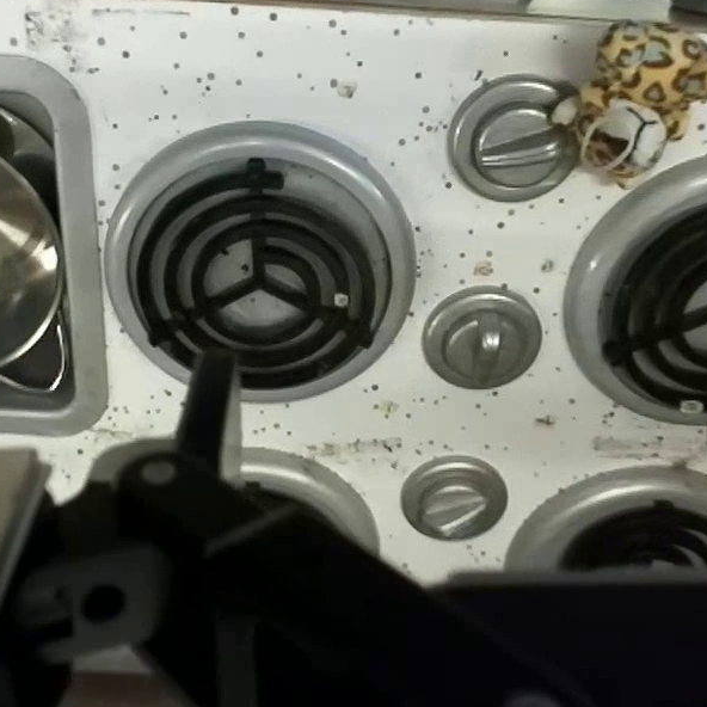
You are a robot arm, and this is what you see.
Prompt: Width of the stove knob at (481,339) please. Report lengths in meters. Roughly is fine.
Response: Something like 0.05 m.

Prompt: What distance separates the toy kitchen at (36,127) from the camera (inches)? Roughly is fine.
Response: Around 14 in.

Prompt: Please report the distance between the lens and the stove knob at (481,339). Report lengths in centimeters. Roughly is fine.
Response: 40 cm or so.

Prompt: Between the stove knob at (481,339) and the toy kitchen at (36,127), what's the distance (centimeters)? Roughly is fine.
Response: Around 21 cm, point to point.

